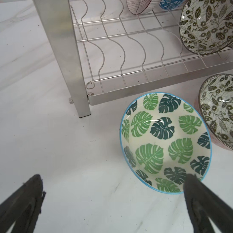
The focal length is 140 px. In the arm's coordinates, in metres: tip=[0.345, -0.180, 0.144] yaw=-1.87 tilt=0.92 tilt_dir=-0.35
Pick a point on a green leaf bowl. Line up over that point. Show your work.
Green leaf bowl: pixel (166, 143)
Where the gripper would land: (106, 179)
Error right in the picture ≈ 0.096 m
Error up in the picture ≈ 0.048 m
Picture right, in the arm's axes = (cos(yaw), sin(yaw)) = (cos(-1.87), sin(-1.87)) = (-0.295, -0.956)
Picture up, in the arm's axes = (-sin(yaw), cos(yaw)) = (0.956, -0.295)
Move = error right · picture right + error up · picture up = 0.096 · (-0.295, -0.956) + 0.048 · (0.956, -0.295) = (0.018, -0.106) m
Target = tip + move = (0.345, -0.180) + (0.018, -0.106) = (0.363, -0.286) m
Distance to move = √(0.018² + (-0.106)²) = 0.108 m
Already lined up (within 0.02 m)? 0.108 ≥ 0.02, so no
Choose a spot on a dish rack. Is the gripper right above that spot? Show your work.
Dish rack: pixel (61, 43)
Where the gripper would land: (106, 179)
Error right in the picture ≈ -0.040 m
Error up in the picture ≈ 0.090 m
Picture right, in the arm's axes = (cos(yaw), sin(yaw)) = (cos(-1.87), sin(-1.87)) = (-0.295, -0.956)
Picture up, in the arm's axes = (-sin(yaw), cos(yaw)) = (0.956, -0.295)
Move = error right · picture right + error up · picture up = -0.040 · (-0.295, -0.956) + 0.090 · (0.956, -0.295) = (0.098, 0.012) m
Target = tip + move = (0.345, -0.180) + (0.098, 0.012) = (0.443, -0.168) m
Distance to move = √(0.098² + 0.012²) = 0.099 m
Lined up (within 0.02 m)? 0.099 ≥ 0.02, so no
